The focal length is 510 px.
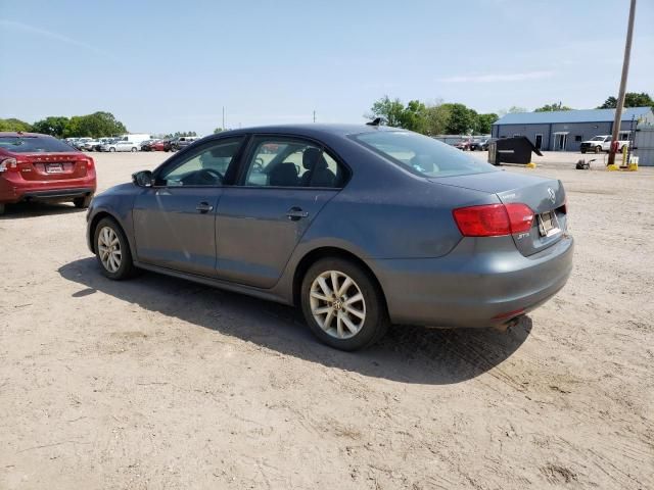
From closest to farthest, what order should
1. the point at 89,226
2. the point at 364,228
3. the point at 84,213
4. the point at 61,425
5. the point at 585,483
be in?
the point at 585,483 → the point at 61,425 → the point at 364,228 → the point at 89,226 → the point at 84,213

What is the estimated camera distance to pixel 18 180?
30.9 ft

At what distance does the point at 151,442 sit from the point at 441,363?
1976mm

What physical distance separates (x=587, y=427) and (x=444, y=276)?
115 centimetres

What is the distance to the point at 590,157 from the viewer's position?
42094 mm

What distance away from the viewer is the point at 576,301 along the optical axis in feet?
16.0

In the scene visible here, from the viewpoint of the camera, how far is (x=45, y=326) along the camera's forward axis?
4.35m

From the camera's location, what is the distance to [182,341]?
13.3 ft

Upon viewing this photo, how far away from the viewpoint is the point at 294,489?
7.79ft

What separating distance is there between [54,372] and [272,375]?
150cm

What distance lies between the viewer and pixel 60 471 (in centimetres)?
252

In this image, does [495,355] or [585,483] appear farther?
[495,355]

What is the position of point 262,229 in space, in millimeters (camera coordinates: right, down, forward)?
(-517, -126, 4094)

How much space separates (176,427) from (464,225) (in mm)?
2062

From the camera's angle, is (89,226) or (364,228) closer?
(364,228)

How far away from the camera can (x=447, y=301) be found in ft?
10.7

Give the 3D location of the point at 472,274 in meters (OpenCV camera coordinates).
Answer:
(0.90, 0.18, 3.16)

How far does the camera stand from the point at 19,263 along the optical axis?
6441 millimetres

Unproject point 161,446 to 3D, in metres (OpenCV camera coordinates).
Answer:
(-0.87, 1.06, 2.70)

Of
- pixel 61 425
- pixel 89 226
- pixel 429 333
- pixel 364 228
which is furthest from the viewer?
pixel 89 226

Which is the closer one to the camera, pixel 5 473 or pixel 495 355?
pixel 5 473

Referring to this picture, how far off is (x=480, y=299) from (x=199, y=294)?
9.89 ft

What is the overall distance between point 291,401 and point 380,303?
35.2 inches
